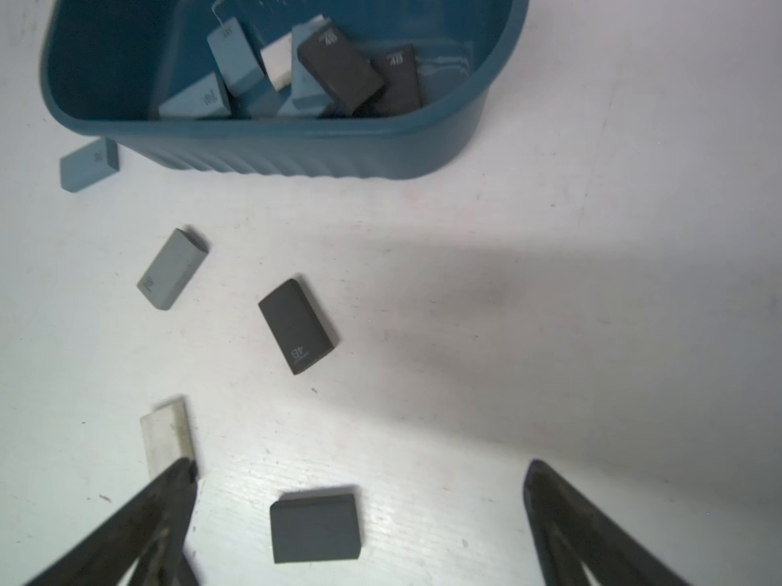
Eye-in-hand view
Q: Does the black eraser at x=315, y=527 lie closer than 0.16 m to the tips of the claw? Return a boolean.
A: True
